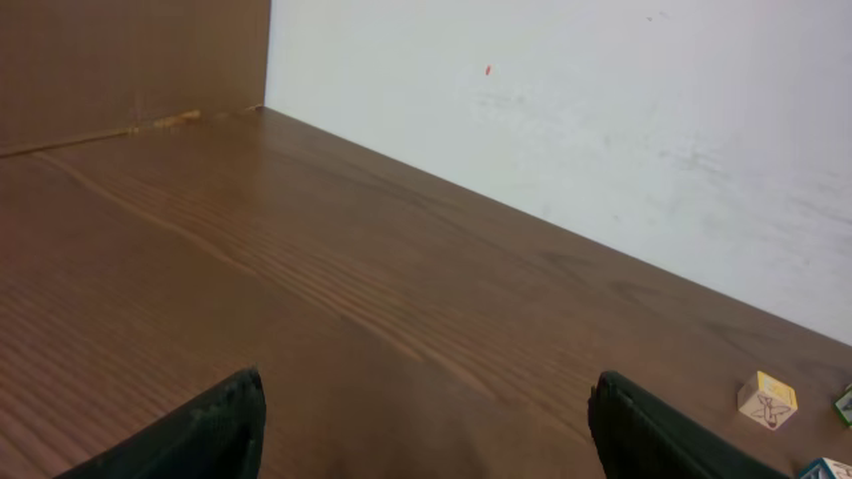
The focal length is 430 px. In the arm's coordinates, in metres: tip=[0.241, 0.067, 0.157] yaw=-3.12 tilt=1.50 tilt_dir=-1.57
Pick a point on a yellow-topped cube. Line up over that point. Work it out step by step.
Yellow-topped cube: pixel (767, 403)
Going straight down, the gripper lands: below the image
Error right in the image ≈ 0.333 m
Error up in the image ≈ 0.177 m
Image right, in the arm's axes = (cos(yaw), sin(yaw)) = (cos(-3.12), sin(-3.12)) = (-1.000, -0.022)
Image up, in the arm's axes = (-sin(yaw), cos(yaw)) = (0.022, -1.000)
Move = error right × image right + error up × image up = 0.333 × (-1.000, -0.022) + 0.177 × (0.022, -1.000) = (-0.329, -0.184) m
Target = tip + move = (0.241, 0.067) + (-0.329, -0.184) = (-0.088, -0.117) m
Length of the move = √((-0.329)² + (-0.184)²) = 0.377 m
Lined up already (within 0.02 m)? 0.377 ≥ 0.02, so no
